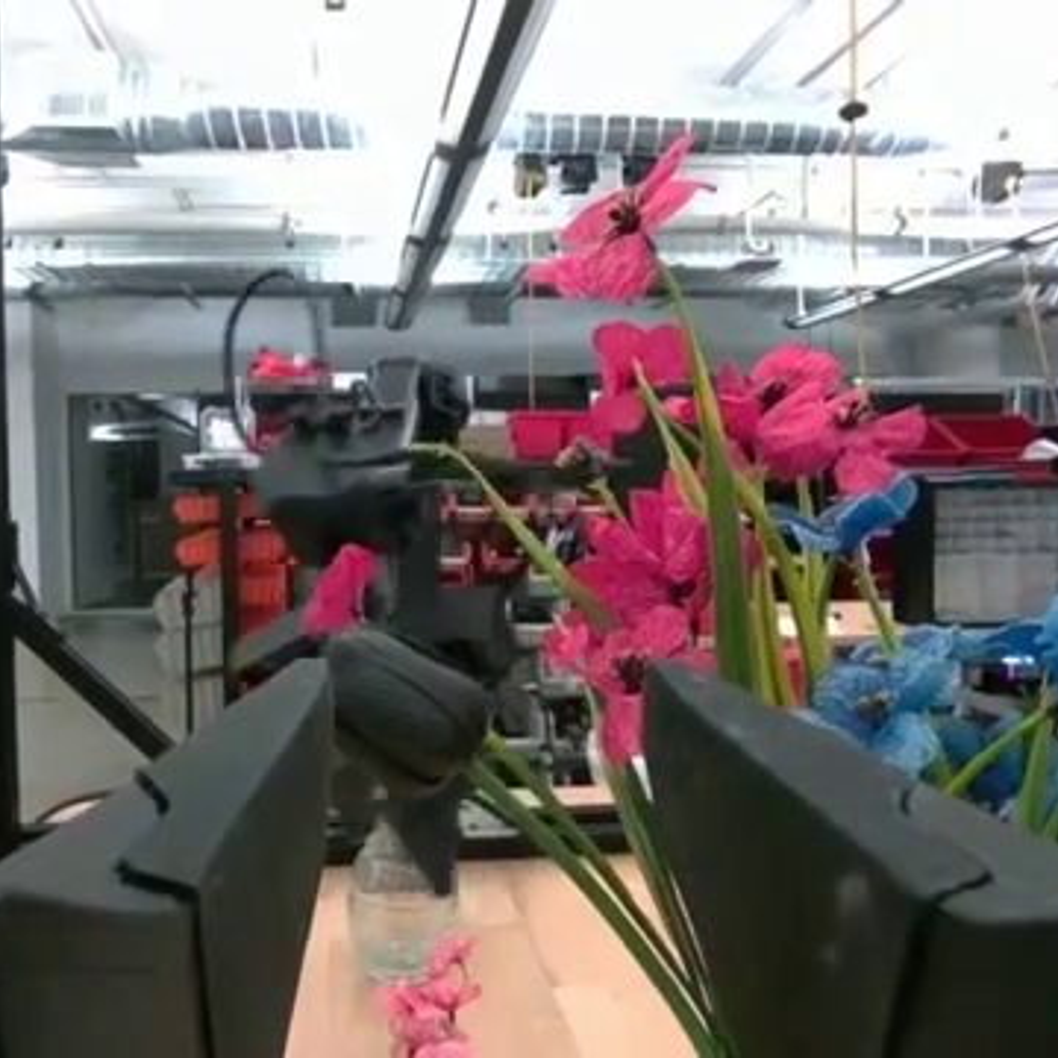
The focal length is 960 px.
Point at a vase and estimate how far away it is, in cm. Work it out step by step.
Location: (404, 915)
Opposite edges: (353, 883), (439, 938)
Span in the image = √((439 - 353)² + (938 - 883)²) = 102 px
Physical span ≈ 6.4 cm
Depth = focal length · physical span / span in the image = 960 · 6.4 / 102 = 60.2 cm
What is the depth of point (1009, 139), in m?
3.926
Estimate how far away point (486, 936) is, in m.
0.671
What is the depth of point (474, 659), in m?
0.494
